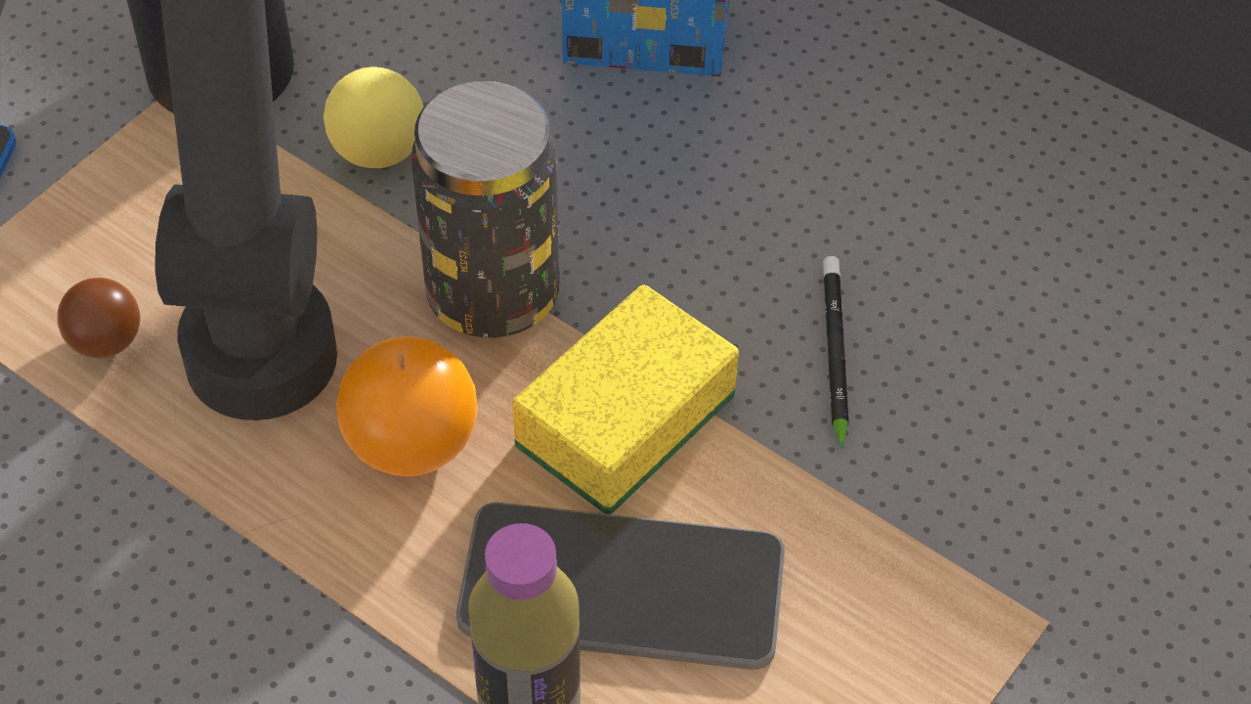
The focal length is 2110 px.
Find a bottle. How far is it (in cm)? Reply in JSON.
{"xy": [525, 623], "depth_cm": 90.0}
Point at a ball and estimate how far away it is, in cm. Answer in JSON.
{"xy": [98, 318], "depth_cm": 109.5}
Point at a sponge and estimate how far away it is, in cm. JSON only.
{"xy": [625, 398], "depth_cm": 106.4}
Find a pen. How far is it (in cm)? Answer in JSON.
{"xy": [836, 347], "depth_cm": 112.6}
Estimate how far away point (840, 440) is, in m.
1.094
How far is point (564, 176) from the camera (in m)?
1.209
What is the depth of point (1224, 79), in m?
1.323
